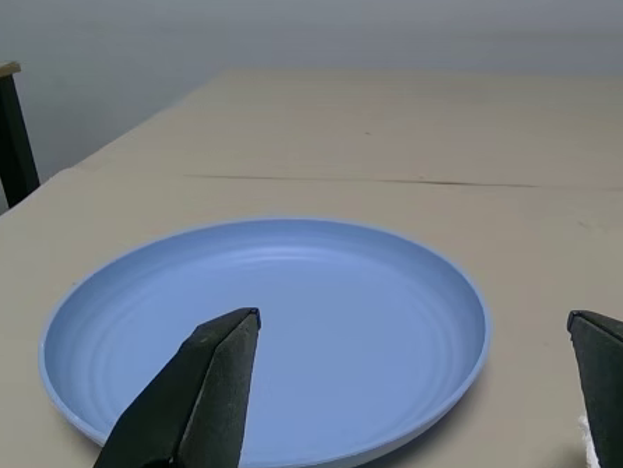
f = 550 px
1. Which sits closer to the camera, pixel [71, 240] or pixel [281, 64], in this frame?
pixel [71, 240]
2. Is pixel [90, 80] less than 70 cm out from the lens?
nope
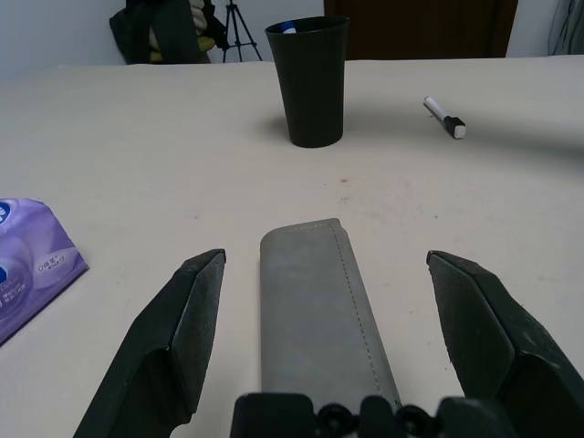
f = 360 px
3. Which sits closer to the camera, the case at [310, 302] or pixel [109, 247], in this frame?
case at [310, 302]
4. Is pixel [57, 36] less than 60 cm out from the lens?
nope
